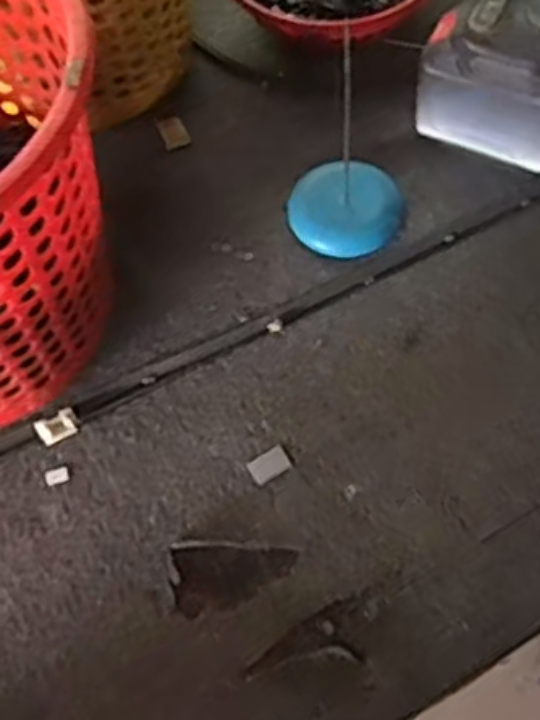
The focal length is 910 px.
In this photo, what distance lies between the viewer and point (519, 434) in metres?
0.62

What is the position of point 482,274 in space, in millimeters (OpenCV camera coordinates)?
(159, -64, 670)

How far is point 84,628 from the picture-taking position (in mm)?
583

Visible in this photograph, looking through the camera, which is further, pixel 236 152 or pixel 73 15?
pixel 236 152

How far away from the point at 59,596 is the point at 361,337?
0.826ft

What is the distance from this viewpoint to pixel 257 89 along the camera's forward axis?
0.75m

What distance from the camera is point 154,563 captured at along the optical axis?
59.9cm

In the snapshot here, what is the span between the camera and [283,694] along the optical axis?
1.834ft

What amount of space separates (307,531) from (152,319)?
0.616 ft

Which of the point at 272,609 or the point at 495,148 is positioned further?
the point at 495,148

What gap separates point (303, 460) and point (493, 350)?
0.16m

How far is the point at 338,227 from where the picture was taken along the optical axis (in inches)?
26.86

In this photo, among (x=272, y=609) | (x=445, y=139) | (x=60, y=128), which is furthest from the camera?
(x=445, y=139)

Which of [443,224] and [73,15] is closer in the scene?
[73,15]

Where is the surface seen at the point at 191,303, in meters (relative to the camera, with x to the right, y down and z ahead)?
(-0.056, -0.043, 0.673)

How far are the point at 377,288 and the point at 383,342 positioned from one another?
4.4 centimetres

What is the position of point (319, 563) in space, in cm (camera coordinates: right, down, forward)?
(3.2, 12.3, 58.9)

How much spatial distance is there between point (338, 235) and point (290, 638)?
27.9 cm

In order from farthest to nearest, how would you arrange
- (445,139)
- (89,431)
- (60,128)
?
(445,139), (89,431), (60,128)

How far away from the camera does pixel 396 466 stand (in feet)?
2.01

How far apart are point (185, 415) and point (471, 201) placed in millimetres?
274

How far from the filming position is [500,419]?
62.3 centimetres

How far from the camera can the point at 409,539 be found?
59.2 cm
